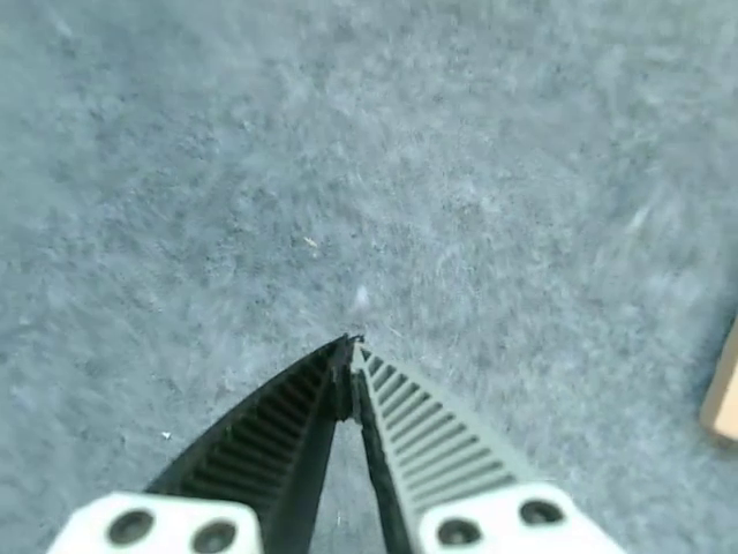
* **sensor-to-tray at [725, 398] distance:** 143 mm.
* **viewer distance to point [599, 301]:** 155 mm.
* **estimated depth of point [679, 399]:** 153 mm.
